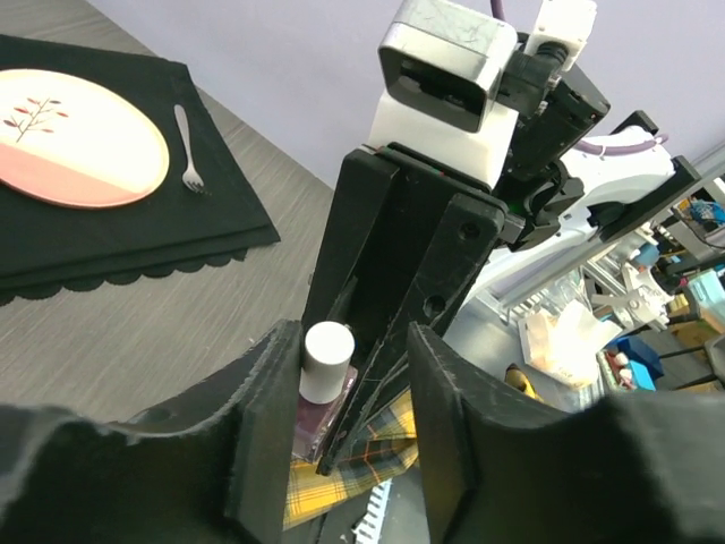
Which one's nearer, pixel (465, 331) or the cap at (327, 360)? the cap at (327, 360)
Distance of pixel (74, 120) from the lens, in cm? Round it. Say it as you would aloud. fifty-three centimetres
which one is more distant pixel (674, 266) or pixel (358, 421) pixel (674, 266)
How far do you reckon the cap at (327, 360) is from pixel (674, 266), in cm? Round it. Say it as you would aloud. one hundred forty-three centimetres
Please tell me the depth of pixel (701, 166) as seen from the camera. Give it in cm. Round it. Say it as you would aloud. sixty-three centimetres
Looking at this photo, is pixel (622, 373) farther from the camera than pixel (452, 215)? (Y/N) Y
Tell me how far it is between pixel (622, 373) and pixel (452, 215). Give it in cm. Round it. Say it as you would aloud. three hundred seventeen centimetres
